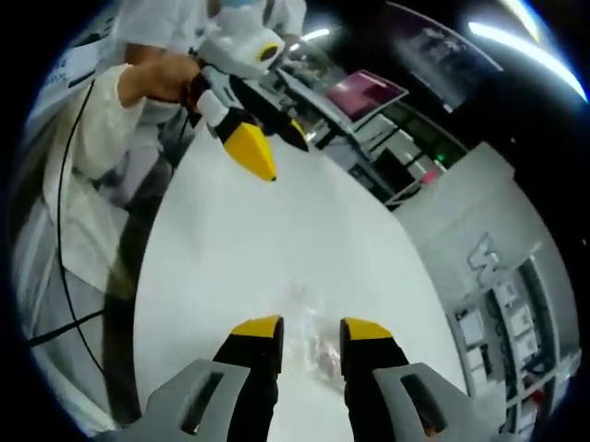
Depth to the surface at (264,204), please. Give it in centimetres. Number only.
24.9
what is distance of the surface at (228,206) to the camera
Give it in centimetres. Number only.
19.9
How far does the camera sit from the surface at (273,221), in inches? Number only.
9.6
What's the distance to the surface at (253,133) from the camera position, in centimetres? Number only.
11.0
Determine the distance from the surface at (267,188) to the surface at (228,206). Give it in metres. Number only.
0.091
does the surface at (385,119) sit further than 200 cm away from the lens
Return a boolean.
True
